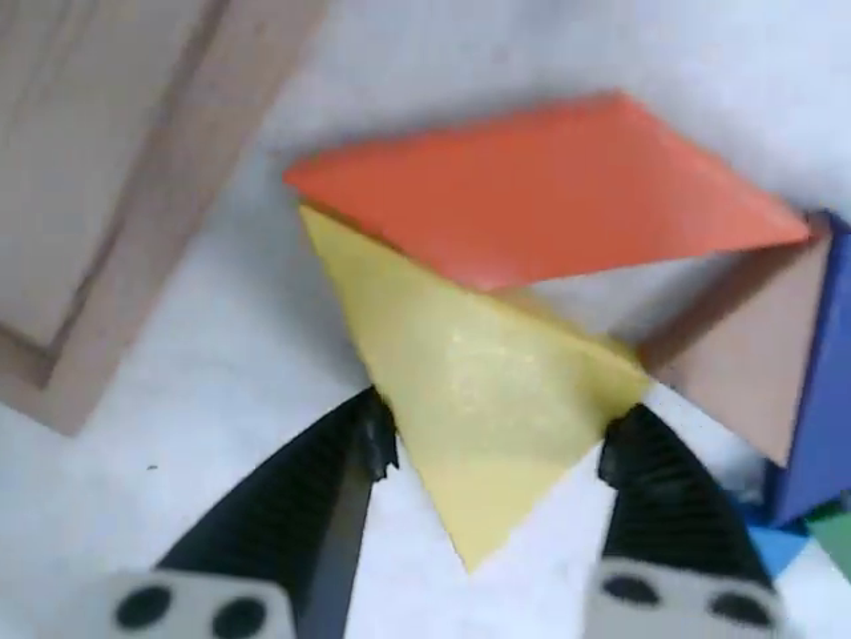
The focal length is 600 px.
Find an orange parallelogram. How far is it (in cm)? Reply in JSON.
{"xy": [559, 187], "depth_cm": 8.8}
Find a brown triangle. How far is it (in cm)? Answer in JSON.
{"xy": [731, 352], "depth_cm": 10.2}
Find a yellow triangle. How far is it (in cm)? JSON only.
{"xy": [479, 380], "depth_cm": 11.1}
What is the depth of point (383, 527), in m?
0.144
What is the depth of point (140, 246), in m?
0.103
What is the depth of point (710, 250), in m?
0.092
